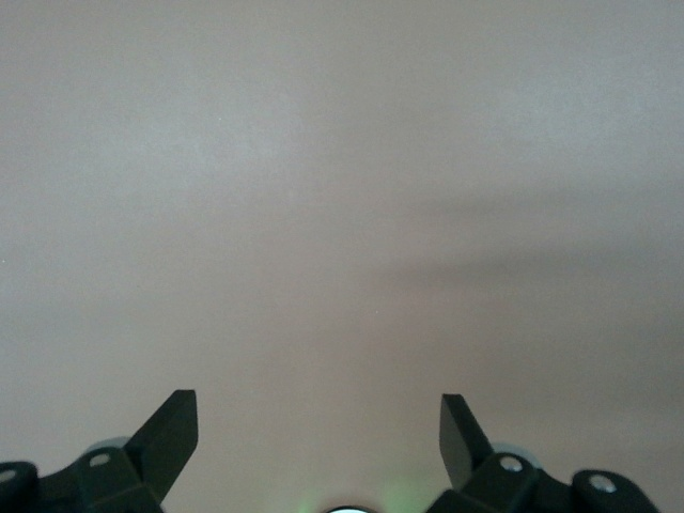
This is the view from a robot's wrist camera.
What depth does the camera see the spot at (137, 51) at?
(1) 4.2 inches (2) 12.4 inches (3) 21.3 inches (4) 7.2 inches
(3)
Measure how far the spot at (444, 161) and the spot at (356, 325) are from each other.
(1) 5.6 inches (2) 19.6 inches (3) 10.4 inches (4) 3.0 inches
(3)
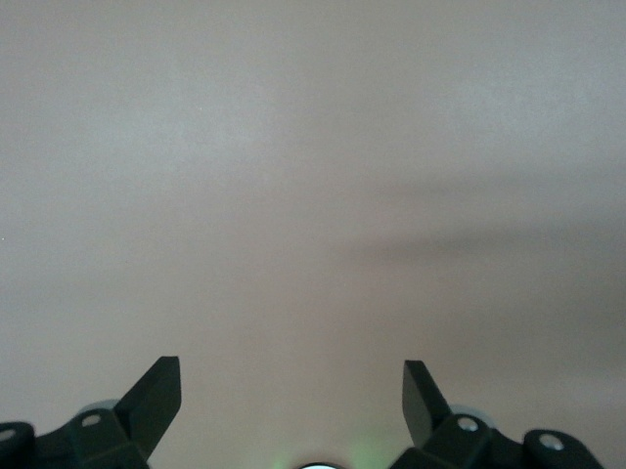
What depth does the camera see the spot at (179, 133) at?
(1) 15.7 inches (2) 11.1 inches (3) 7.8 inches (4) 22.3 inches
(4)
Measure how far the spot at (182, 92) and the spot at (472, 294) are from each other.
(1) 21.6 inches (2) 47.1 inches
(1)
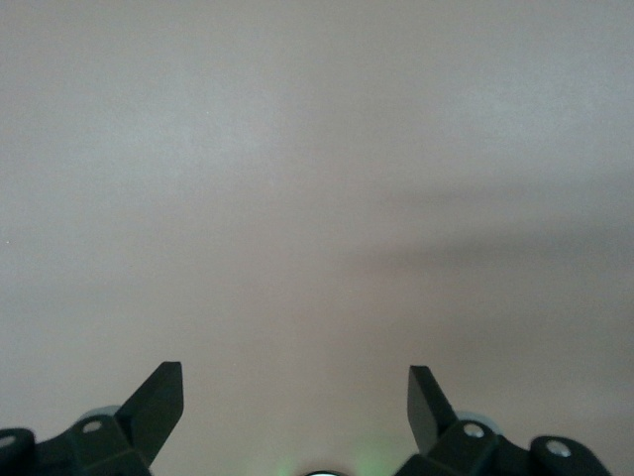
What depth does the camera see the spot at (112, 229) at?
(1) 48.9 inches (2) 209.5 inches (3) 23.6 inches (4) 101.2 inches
(3)
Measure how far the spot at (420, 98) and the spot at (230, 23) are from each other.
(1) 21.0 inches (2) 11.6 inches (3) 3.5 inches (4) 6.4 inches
(2)
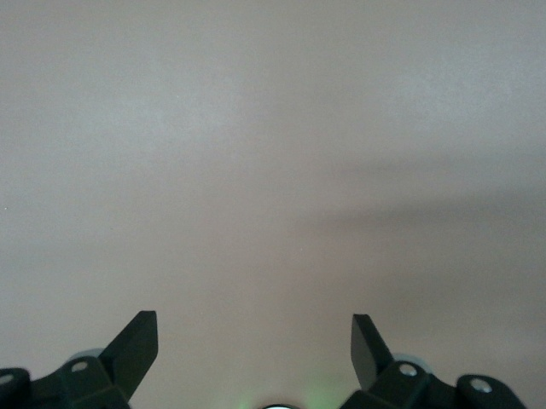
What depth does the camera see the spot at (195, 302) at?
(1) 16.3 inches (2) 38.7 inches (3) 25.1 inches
(3)
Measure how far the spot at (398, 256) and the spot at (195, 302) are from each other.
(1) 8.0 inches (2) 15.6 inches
(2)
